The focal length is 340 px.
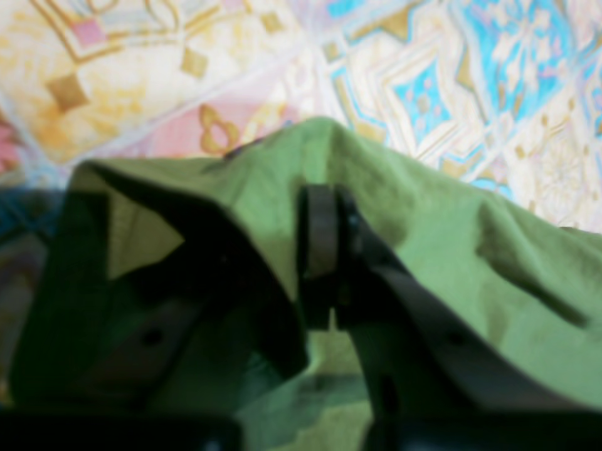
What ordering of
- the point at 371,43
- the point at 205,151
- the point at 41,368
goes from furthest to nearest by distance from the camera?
the point at 371,43, the point at 205,151, the point at 41,368

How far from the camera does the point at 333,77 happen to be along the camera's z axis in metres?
0.129

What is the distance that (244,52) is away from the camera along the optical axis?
113mm

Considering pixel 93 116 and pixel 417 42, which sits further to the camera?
pixel 417 42

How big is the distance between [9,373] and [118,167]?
0.057 m

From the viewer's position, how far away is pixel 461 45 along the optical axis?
0.530 feet

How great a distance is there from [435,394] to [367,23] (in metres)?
0.135

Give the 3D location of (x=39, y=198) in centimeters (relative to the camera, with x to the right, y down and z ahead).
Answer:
(-6.7, -0.7, 8.9)

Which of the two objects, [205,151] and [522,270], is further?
[522,270]

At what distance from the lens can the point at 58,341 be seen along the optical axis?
0.270 feet

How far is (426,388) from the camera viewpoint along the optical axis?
0.062 meters

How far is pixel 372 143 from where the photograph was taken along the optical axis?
4.93 inches

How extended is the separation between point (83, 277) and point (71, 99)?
1.86 inches

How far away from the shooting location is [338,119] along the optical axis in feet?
0.427

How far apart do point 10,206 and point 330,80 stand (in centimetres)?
10.6

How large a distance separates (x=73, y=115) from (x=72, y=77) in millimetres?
10

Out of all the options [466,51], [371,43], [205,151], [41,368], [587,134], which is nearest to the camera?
[41,368]

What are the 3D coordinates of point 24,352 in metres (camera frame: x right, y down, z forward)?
(-0.066, 0.030, 0.083)

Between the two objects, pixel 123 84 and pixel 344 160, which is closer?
pixel 123 84

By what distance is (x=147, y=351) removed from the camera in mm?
61

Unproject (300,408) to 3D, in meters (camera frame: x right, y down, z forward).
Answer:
(0.000, 0.063, 0.116)

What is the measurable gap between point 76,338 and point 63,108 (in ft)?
0.194

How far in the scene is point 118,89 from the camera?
0.318 feet
